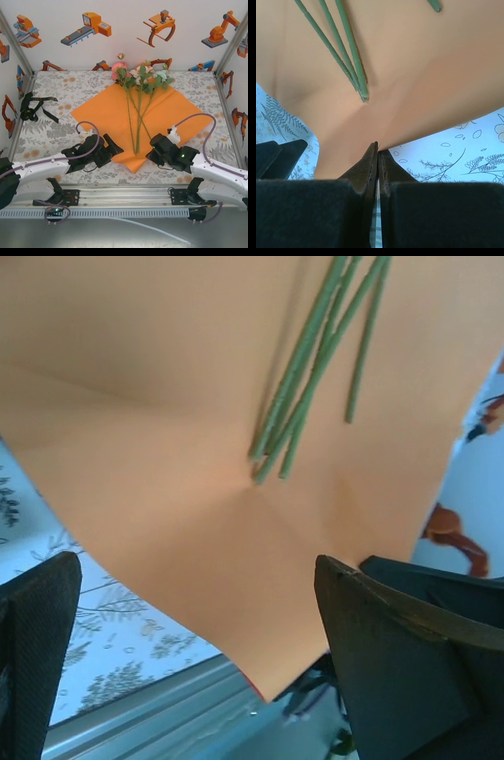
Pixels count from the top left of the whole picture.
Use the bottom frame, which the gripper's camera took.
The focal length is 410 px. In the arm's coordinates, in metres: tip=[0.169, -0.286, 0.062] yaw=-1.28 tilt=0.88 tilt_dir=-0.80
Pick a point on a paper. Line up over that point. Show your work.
Paper: at (133, 414)
Going straight down, the gripper lands at: (112, 513)
Gap right in the image ~ 0.015 m
Gap up in the image ~ 0.042 m
Image right, in the arm's axes = (cos(yaw), sin(yaw)) = (cos(-1.28), sin(-1.28)) = (0.287, -0.958)
Image up, in the arm's axes = (-sin(yaw), cos(yaw)) = (0.958, 0.287)
Move = gap right * image right + gap up * image up = 0.015 * (0.287, -0.958) + 0.042 * (0.958, 0.287) = (0.045, -0.002) m
Goal = tip + move = (0.169, -0.286) + (0.045, -0.002) = (0.214, -0.288) m
Length of the move = sqrt(0.045**2 + (-0.002)**2) = 0.045 m
Lined up before the move (within 0.02 m)? 0.045 >= 0.02, so no
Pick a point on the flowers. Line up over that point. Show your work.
Flowers: at (311, 382)
Going straight down, the gripper lands at: (112, 513)
Gap right in the image ~ 0.139 m
Gap up in the image ~ 0.036 m
Image right, in the arm's axes = (cos(yaw), sin(yaw)) = (cos(-1.28), sin(-1.28)) = (0.287, -0.958)
Image up, in the arm's axes = (-sin(yaw), cos(yaw)) = (0.958, 0.287)
Move = gap right * image right + gap up * image up = 0.139 * (0.287, -0.958) + 0.036 * (0.958, 0.287) = (0.074, -0.123) m
Goal = tip + move = (0.169, -0.286) + (0.074, -0.123) = (0.243, -0.409) m
Length of the move = sqrt(0.074**2 + (-0.123)**2) = 0.144 m
Lined up before the move (within 0.02 m)? 0.144 >= 0.02, so no
